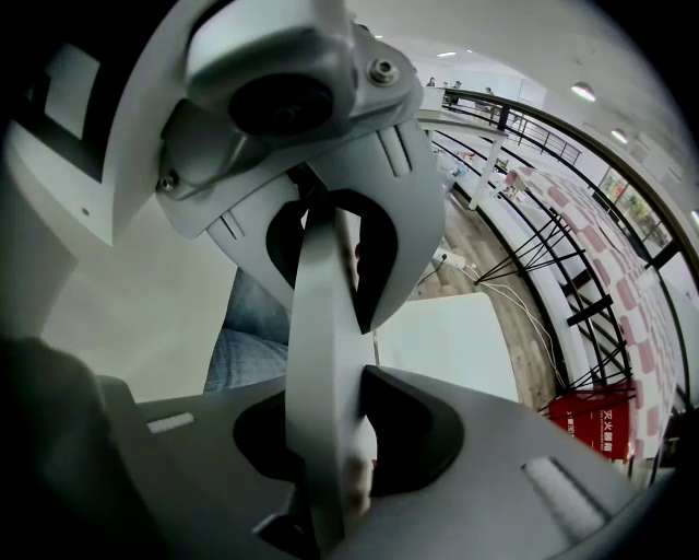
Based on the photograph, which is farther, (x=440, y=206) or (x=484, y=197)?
(x=484, y=197)

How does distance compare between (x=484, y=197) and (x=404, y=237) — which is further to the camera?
(x=484, y=197)

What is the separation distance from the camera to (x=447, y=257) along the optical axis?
1015 millimetres

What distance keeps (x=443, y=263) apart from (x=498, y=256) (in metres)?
0.496

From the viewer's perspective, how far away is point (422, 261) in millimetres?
77

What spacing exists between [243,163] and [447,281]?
1119mm

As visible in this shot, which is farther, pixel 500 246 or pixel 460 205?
pixel 460 205

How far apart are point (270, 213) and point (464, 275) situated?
46.90 inches

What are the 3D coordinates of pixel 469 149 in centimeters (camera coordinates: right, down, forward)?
(123.5, -139.5, 119.9)

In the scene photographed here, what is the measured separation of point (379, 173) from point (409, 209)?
0.060 ft

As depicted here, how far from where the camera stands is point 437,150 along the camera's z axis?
65.60 inches

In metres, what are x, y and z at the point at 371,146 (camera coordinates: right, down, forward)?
(0.007, -0.046, 0.045)

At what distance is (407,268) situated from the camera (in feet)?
0.264

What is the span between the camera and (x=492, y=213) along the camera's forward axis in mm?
1099

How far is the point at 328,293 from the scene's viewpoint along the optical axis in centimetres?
5.7

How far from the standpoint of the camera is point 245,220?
0.065 meters

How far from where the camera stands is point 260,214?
6.4 cm
